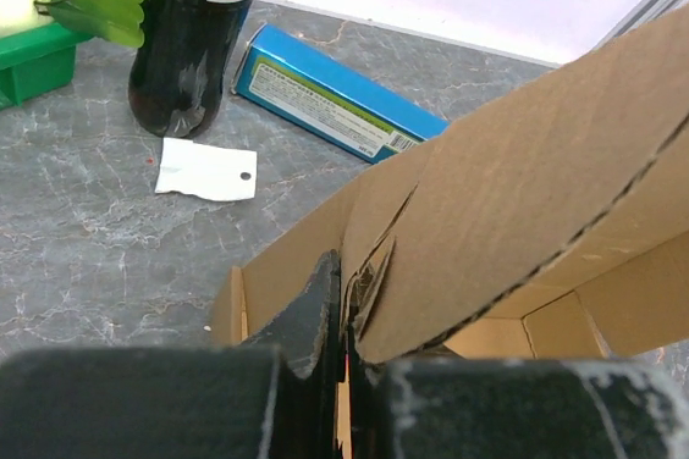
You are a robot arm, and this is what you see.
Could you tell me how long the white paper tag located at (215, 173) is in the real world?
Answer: 0.066 m
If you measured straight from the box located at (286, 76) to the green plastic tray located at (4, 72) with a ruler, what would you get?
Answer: 0.185 m
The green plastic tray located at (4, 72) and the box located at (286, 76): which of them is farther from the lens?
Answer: the box
